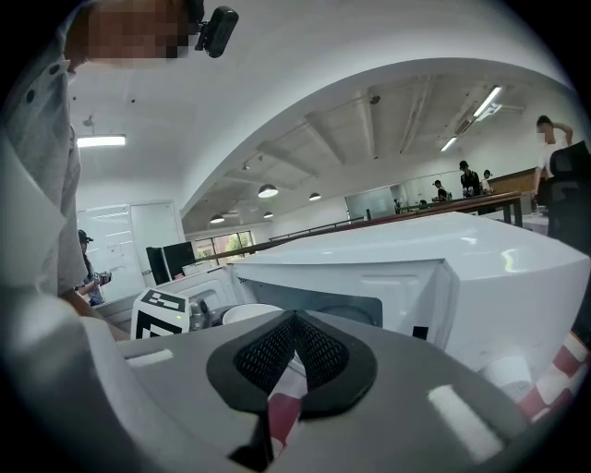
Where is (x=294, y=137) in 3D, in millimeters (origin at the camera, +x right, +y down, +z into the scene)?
(-42, -2898, 3467)

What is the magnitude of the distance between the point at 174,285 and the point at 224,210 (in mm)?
6157

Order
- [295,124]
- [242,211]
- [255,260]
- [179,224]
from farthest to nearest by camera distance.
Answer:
[242,211], [295,124], [179,224], [255,260]

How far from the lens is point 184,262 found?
55.04 inches

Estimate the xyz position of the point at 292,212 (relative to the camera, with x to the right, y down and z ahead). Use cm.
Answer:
(-14.9, -115.3, 618.3)

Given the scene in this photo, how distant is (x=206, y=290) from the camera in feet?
0.842

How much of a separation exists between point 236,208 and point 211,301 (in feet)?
20.085

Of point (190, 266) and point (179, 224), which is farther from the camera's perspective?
point (179, 224)

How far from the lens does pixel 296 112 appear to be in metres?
1.085

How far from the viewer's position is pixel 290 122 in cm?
122.3

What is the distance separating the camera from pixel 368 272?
0.102 m

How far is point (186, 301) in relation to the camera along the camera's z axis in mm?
155

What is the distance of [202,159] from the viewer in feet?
6.125

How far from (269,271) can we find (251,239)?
6.505 metres

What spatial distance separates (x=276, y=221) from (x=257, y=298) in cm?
624.3

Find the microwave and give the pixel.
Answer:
(434, 269)

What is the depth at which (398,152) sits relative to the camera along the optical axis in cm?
444.0

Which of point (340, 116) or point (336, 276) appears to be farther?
point (340, 116)
